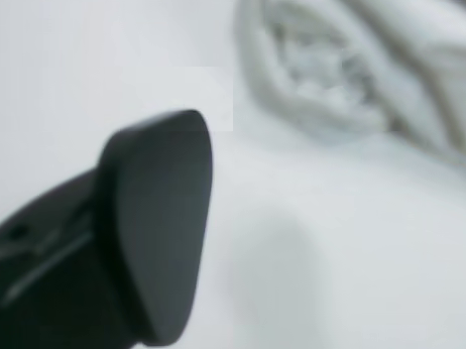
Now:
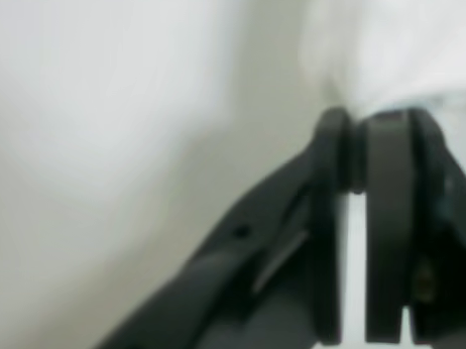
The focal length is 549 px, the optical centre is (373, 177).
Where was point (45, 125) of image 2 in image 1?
[7, 9]
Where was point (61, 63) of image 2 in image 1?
out of view
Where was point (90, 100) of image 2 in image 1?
out of view
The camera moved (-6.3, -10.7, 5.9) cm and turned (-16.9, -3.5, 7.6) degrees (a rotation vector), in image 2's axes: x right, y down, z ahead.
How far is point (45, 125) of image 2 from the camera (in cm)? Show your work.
In image 1: (7, 9)
Lens distortion: small
Corrected for the turn = (7, 9) rotated by (16.9, 3.5, -7.6) degrees = (-22, -123)
Shift in y = -123 - 125 = -248 px
Pixels from centre = -123 - 177 = -300 px
Depth = (focal length * move down - pixels from centre * move ahead) / shift = (549 * (-10.7) - (-300) * 5.9) / (-248) = (-5874.3 - (-1770)) / (-248) = -4104.3 / (-248) = 16.5 cm
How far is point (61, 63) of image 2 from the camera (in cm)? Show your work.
In image 1: out of view, so can't triangulate
Estimated depth: about 16.6 cm
